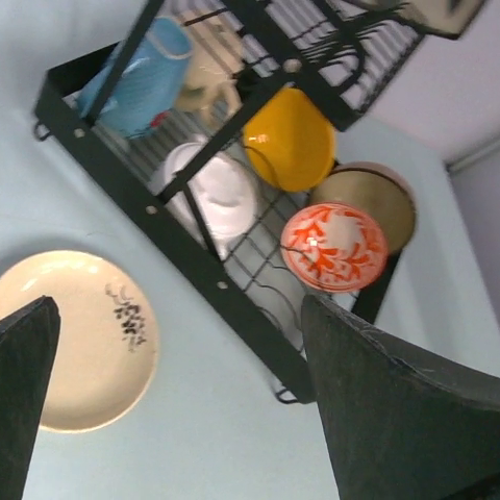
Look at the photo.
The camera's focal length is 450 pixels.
Horizontally in the image, is the cream round plate at pixel (107, 343) on the left or the right of the red-patterned bowl at pixel (334, 250)?
left
For the cream round plate at pixel (107, 343), the stationary target, which direction must the tan bowl at pixel (363, 184) be moved horizontally in the image?
left
The tan bowl at pixel (363, 184) won't move. To reach it, does the cream round plate at pixel (107, 343) go up or down in the image?
up
If the cream round plate at pixel (107, 343) is your reference, is the red-patterned bowl at pixel (334, 250) up or down in this image?
up
